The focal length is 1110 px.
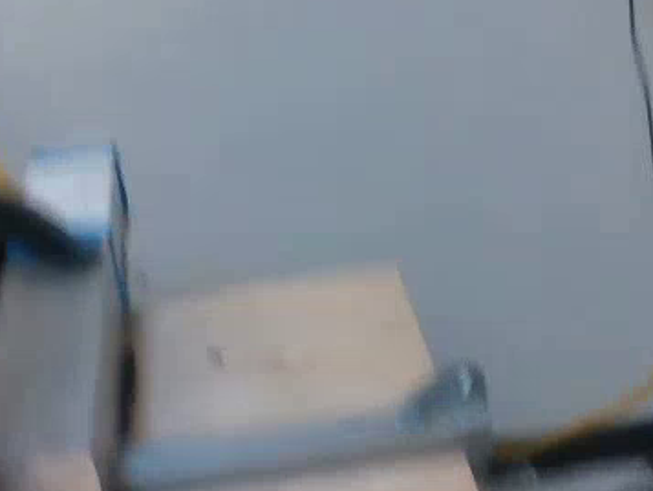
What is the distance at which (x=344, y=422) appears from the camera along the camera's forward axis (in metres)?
0.732

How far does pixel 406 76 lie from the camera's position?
132.2 centimetres

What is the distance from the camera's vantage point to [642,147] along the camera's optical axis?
139.2 centimetres

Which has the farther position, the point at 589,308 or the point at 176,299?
the point at 589,308

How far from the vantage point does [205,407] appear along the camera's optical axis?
0.789 meters

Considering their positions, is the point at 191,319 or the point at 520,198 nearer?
the point at 191,319

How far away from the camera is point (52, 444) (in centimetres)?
62.7

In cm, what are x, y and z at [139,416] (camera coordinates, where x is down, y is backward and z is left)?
(12.2, -78.8, 13.3)

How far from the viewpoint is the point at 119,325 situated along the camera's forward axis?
2.772 ft

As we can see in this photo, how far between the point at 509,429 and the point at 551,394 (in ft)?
0.252

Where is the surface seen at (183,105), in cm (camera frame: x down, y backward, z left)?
(-16.3, -131.5, 16.6)

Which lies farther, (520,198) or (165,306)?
(520,198)

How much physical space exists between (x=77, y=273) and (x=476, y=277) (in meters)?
0.745

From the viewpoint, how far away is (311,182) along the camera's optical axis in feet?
4.503

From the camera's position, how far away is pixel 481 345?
150.6cm

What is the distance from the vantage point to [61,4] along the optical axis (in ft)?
4.176

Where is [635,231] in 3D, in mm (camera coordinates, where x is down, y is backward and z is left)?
(-17, -1444, -397)

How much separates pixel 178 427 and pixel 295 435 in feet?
0.312

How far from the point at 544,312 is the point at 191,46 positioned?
0.579 metres

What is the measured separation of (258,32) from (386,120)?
0.603 ft

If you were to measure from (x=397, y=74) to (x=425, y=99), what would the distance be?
1.83 inches
